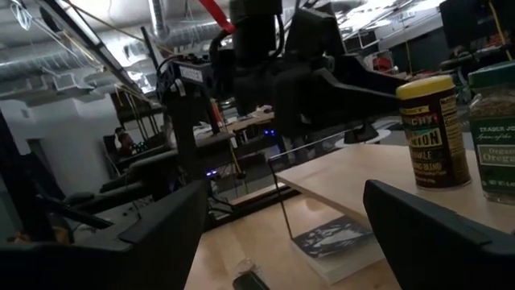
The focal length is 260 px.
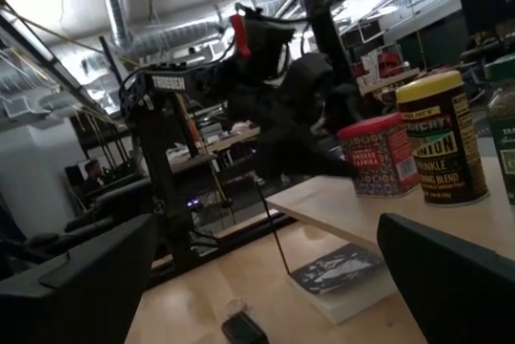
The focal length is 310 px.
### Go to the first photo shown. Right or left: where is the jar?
Right

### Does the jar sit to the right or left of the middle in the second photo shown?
Right

